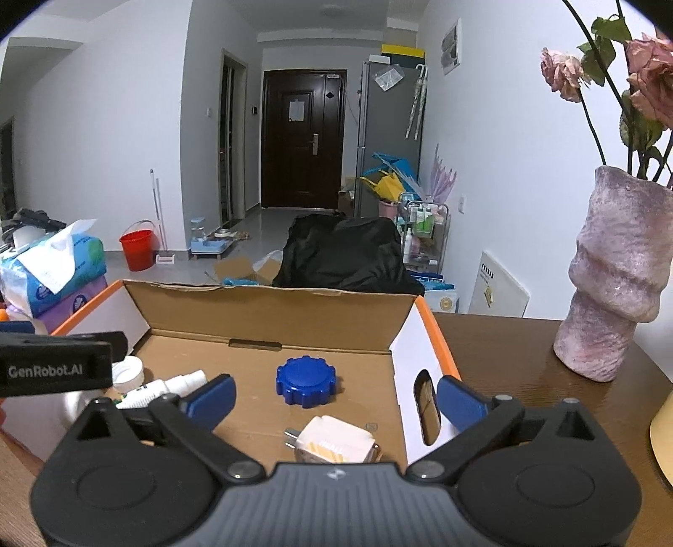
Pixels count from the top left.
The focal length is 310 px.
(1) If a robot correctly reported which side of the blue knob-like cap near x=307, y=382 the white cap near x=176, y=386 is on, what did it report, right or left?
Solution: Left.
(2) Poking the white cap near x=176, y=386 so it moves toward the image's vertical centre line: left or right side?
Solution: Left.
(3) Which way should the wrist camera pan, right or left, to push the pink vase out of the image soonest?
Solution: Left.
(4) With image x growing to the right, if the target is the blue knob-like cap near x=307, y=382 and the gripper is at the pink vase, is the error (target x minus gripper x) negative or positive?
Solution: Negative.
